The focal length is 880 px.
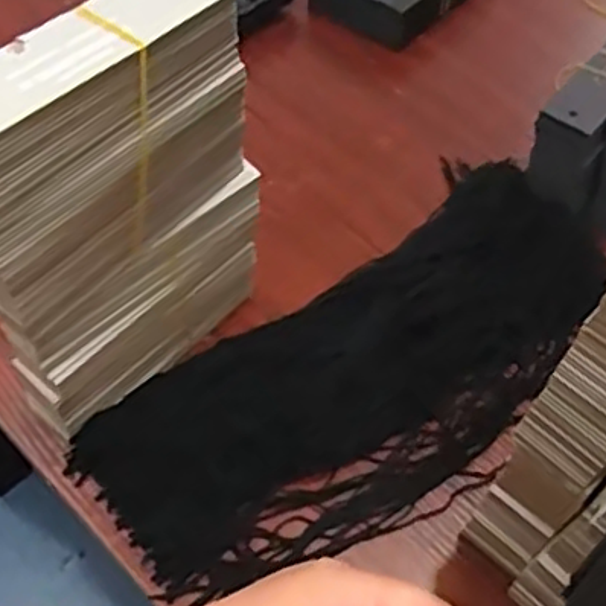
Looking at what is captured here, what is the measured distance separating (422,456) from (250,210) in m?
0.148

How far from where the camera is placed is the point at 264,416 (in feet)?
1.400

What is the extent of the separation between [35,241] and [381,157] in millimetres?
290

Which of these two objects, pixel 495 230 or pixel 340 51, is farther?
pixel 340 51

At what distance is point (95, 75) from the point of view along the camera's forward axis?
0.970 ft

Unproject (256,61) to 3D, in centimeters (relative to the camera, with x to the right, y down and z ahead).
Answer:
(-3.1, -16.3, 59.7)

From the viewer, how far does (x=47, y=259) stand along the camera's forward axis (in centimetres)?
32.8

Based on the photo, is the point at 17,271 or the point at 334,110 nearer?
the point at 17,271

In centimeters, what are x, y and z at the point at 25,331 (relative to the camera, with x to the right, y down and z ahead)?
(-10.7, 1.1, 34.2)

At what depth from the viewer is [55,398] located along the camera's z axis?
1.289 ft

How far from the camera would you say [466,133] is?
1.901 feet

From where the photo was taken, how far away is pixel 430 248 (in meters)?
0.491

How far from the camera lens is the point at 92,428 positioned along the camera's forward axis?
0.428m

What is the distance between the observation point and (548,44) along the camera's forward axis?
0.629 metres

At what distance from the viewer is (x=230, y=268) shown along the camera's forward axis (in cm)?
44.8

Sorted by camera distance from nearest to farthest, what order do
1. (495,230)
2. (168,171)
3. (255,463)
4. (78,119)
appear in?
(78,119) < (168,171) < (255,463) < (495,230)

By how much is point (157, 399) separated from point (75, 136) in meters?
0.170

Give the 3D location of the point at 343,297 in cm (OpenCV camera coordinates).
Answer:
(2.2, -0.3, 47.4)

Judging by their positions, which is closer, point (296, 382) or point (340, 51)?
point (296, 382)

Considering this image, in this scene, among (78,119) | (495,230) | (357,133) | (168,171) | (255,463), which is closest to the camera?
(78,119)

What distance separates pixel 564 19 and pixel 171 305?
15.72 inches

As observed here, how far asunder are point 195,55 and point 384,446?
21.4cm

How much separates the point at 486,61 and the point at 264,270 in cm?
24.4
